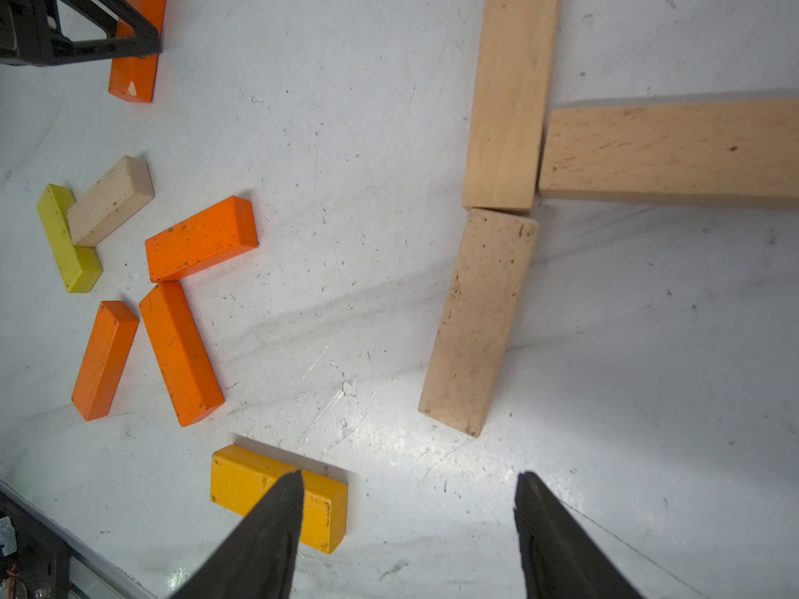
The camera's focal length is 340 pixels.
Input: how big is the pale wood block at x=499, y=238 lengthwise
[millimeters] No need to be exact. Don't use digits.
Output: Eighty-eight millimetres.
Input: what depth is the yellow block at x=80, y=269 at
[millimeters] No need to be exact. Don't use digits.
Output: Two hundred sixty-nine millimetres.
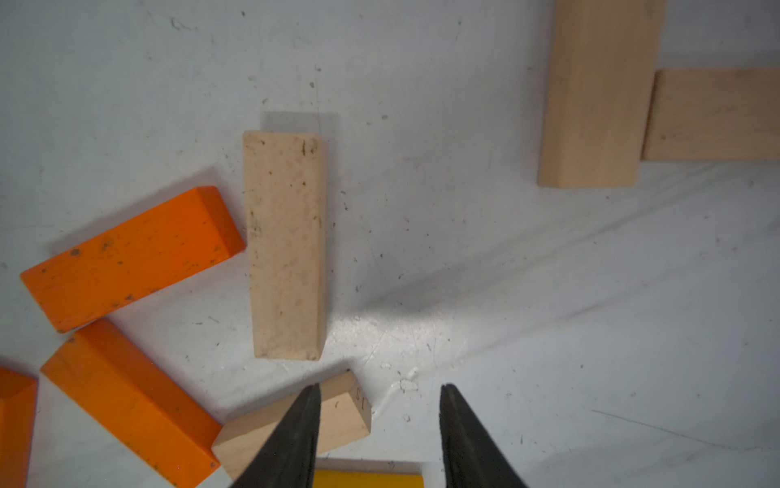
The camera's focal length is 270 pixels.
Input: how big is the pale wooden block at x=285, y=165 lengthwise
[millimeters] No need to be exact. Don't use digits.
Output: Eighty-seven millimetres.
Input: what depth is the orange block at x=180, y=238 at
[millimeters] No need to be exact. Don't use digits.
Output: One hundred eleven millimetres.
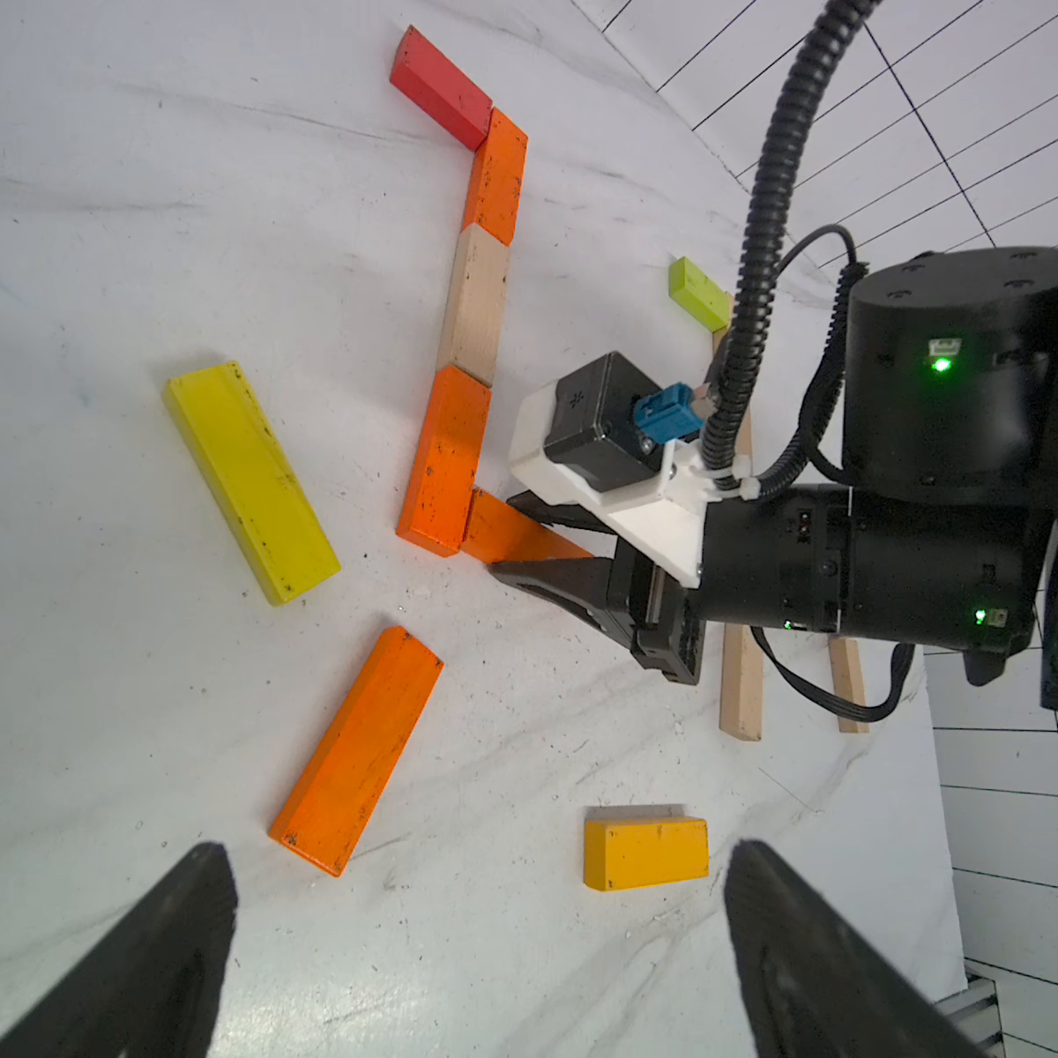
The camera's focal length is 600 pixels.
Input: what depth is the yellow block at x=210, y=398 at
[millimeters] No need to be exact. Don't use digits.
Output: Two hundred twenty-three millimetres.
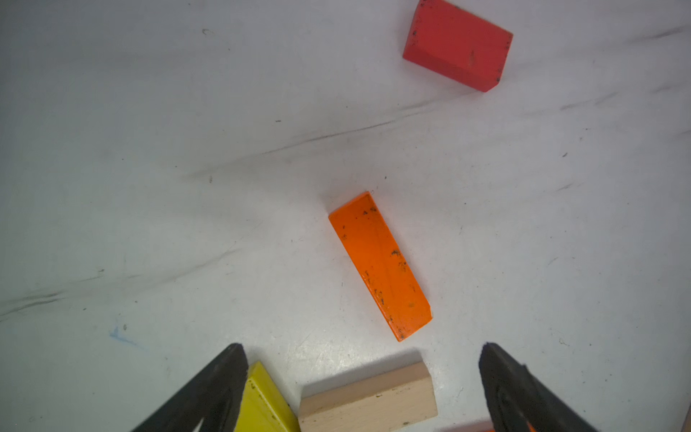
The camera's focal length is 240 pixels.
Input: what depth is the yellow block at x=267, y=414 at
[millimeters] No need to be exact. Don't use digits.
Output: One hundred forty-nine millimetres.
